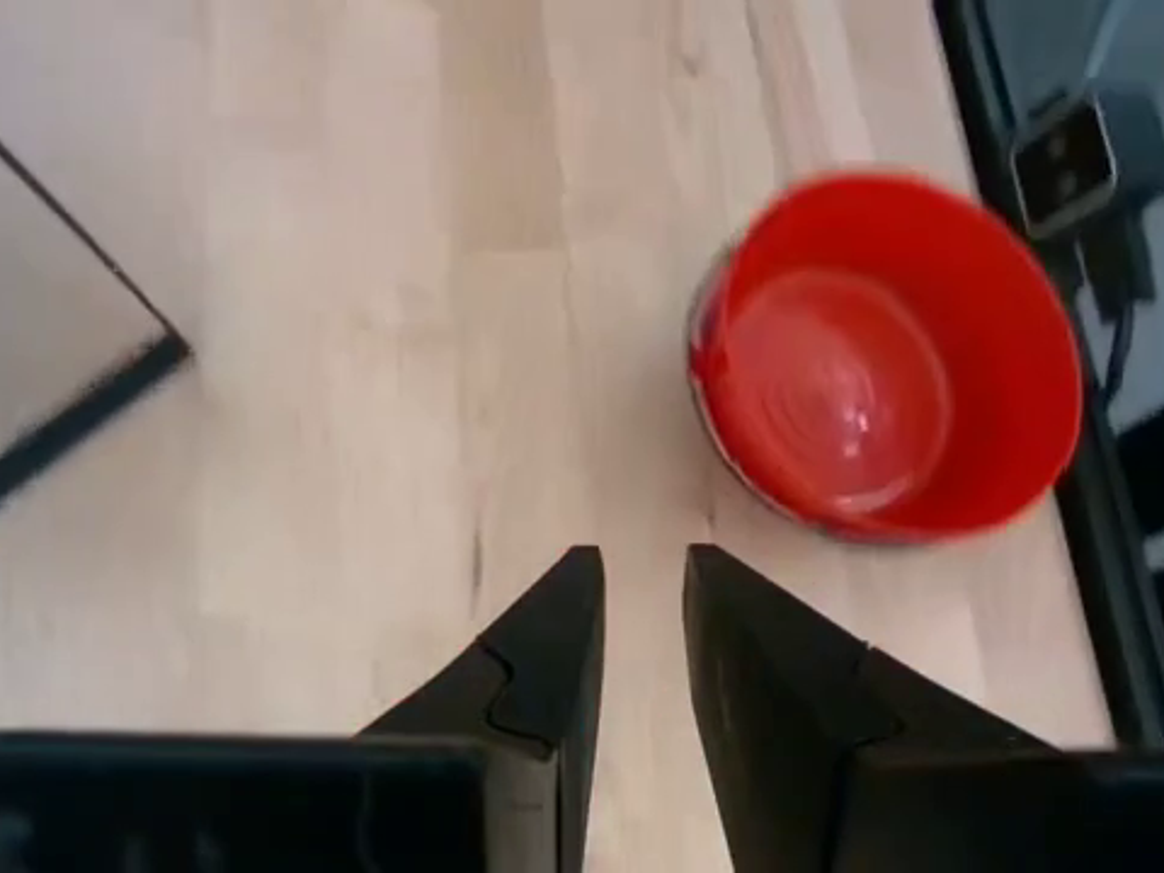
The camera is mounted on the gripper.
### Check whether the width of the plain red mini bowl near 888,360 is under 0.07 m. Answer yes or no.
no

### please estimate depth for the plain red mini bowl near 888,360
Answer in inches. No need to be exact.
roughly 11 in

